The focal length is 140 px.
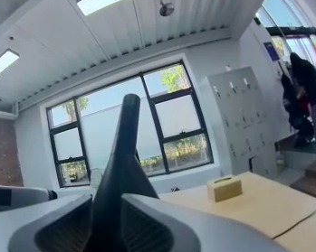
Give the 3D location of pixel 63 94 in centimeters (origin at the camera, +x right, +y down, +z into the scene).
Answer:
(-207.3, -76.0, 254.6)

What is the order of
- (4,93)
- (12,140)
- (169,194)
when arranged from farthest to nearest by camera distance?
1. (12,140)
2. (4,93)
3. (169,194)

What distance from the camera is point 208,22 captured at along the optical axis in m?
2.401

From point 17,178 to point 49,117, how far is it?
1922 mm

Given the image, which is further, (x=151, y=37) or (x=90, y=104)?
(x=90, y=104)

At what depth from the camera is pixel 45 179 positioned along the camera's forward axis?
2.358 m

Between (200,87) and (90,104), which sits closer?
(200,87)

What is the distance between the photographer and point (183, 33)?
8.208 feet

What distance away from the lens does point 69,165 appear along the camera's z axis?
8.885ft

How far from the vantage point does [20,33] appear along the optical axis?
37.54 inches

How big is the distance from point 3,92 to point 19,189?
3573 millimetres

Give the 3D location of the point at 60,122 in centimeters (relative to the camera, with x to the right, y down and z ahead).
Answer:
(-237.3, -10.4, 278.0)

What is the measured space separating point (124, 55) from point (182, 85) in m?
1.328

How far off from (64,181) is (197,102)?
3.526 m

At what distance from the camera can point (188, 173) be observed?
8.277 ft

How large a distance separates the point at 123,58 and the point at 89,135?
72.28 inches

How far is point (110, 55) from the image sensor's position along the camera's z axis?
2.378 metres

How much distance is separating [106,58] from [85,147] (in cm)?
199.5

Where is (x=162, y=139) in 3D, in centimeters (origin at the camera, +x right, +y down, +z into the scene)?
(9.3, 26.7, 278.1)

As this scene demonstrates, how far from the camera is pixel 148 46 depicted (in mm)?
2558

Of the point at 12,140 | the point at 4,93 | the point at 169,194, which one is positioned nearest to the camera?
the point at 169,194

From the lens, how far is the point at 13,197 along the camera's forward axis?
0.260ft
